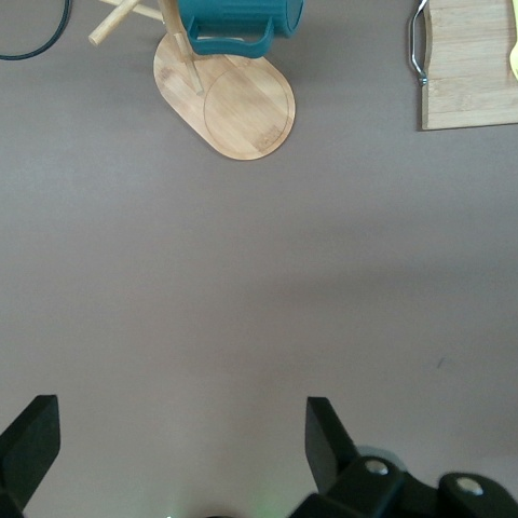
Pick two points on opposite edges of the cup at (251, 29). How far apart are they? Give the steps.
Real size ≈ 10.0 cm
Edges: (185, 29), (296, 29)
Size in pixels = 296 − 185 = 111 px
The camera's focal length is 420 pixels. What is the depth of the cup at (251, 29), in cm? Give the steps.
Depth = focal length × real size ÷ size in pixels = 420 × 10.0 ÷ 111 = 37.8 cm
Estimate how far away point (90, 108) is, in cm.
59.5
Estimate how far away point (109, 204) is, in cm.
61.8
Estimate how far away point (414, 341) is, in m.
0.650
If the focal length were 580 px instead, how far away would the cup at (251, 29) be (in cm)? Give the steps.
Depth = focal length × real size ÷ size in pixels = 580 × 10.0 ÷ 111 = 52.3 cm
